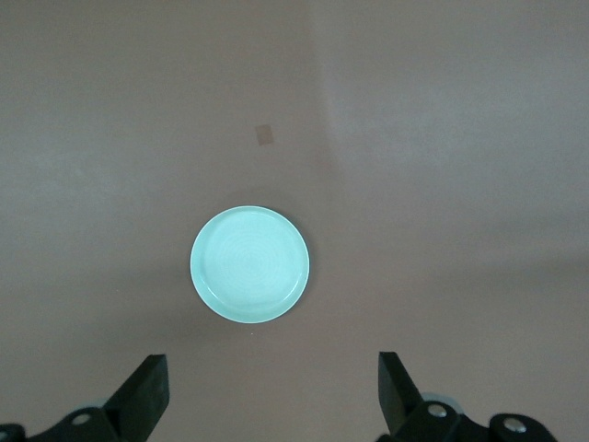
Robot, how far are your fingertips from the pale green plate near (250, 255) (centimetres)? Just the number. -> 40.7
